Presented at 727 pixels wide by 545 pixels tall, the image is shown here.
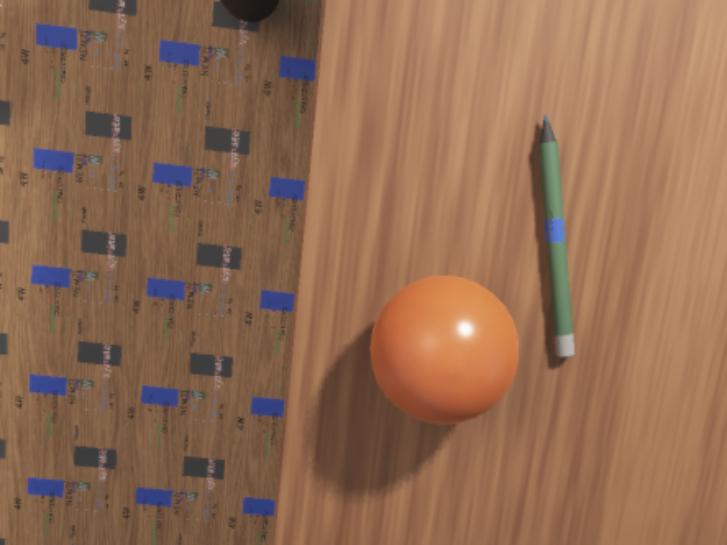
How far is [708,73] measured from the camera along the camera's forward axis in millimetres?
320

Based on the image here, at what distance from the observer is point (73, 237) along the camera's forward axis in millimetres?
1086

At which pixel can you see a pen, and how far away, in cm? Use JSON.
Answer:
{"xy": [555, 242], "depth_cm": 32.1}

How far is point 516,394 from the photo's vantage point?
0.339 meters

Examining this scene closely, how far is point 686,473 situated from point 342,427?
184 millimetres

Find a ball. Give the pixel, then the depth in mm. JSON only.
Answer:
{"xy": [443, 350], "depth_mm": 269}

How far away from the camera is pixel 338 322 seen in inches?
13.17

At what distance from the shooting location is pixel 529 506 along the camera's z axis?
347 millimetres

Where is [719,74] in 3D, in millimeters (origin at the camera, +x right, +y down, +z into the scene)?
(169, -93, 320)

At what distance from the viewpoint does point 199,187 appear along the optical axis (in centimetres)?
107.7

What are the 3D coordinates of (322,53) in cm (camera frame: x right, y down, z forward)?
(-1.8, -10.0, 31.9)

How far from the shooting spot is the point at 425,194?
1.072 feet

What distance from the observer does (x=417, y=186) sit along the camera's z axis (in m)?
0.326

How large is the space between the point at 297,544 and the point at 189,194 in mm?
810
